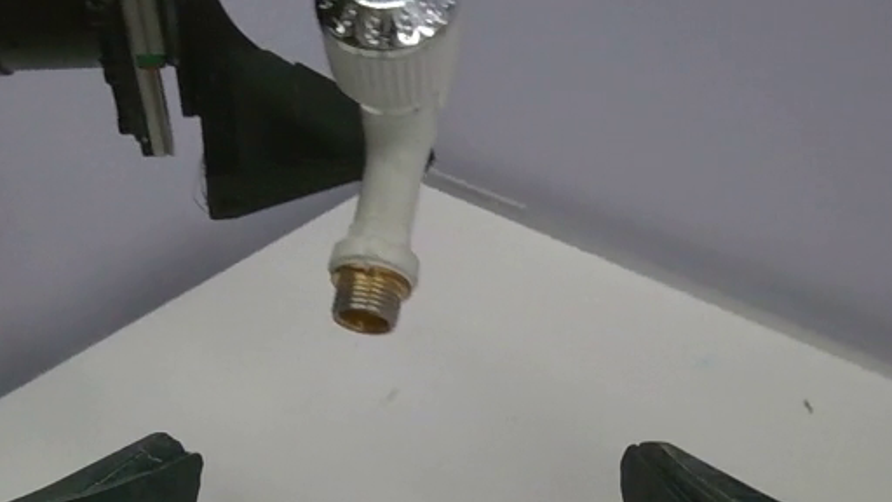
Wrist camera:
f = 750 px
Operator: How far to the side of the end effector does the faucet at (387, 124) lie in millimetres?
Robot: 7 mm to the left
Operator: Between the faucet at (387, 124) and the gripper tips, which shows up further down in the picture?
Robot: the gripper tips
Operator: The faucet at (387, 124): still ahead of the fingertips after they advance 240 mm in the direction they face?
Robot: no
